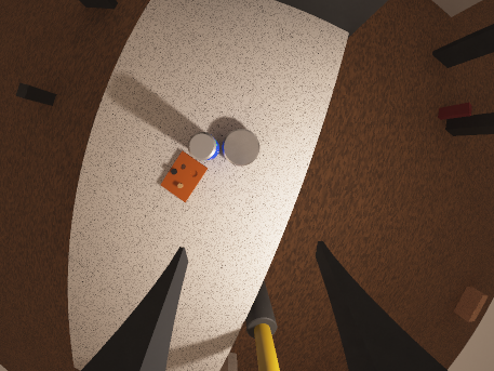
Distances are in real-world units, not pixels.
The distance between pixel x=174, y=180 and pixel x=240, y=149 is 17.3 cm.
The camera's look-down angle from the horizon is 82 deg.
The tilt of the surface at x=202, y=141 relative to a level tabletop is 0 deg.
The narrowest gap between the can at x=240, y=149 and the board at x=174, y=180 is 4.9 cm.
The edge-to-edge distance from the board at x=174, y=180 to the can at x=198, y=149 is 1.2 cm.
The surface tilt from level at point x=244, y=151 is 0 deg.
